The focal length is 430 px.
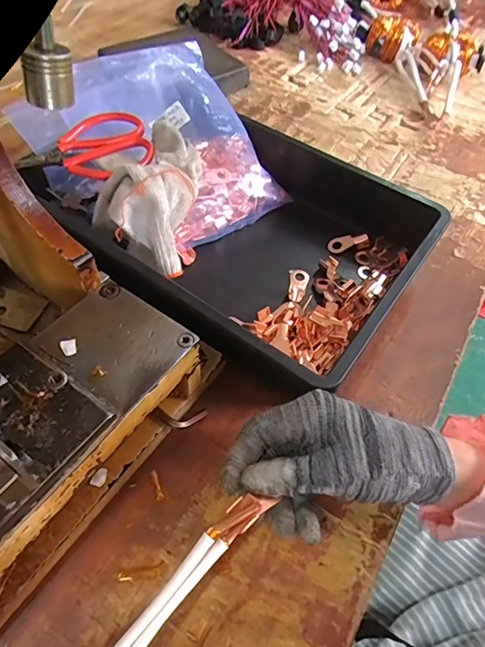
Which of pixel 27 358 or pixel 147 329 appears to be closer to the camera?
pixel 27 358

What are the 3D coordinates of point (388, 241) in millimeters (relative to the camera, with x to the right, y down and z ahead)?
(159, -90, 476)

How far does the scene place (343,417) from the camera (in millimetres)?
260

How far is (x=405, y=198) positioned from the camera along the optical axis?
1.417ft

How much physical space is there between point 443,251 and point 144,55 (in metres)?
0.404

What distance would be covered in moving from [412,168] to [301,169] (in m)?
0.172

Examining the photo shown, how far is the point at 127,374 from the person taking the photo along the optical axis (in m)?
0.275

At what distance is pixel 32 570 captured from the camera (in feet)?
0.879

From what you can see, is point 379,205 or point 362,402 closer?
point 362,402

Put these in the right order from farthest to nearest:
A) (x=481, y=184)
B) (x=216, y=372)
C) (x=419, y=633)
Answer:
(x=481, y=184)
(x=419, y=633)
(x=216, y=372)

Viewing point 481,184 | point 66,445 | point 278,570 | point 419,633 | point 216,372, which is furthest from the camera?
point 481,184

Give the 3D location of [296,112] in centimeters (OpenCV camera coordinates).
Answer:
(7.7, -30.1, 62.1)

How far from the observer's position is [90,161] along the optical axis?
424 millimetres

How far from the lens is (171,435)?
0.338 metres

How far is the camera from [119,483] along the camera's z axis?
305 millimetres

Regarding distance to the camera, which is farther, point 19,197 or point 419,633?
point 419,633

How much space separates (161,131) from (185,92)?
4.01 inches

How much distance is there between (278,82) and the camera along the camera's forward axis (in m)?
0.678

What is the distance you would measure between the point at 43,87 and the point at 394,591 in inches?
20.99

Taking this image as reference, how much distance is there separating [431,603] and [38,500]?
39.3 cm

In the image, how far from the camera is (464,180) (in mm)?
549

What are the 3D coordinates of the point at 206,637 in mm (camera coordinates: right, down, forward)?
(-22, 194, 269)

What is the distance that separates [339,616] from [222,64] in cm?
67.7
